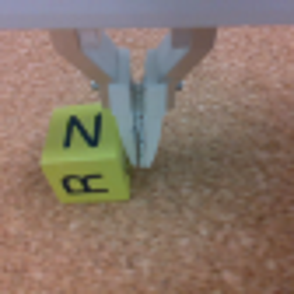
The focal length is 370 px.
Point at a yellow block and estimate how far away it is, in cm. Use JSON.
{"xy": [85, 159], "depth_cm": 17.0}
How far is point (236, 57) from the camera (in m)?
0.24
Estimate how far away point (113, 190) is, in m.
0.19
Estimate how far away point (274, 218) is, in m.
0.17
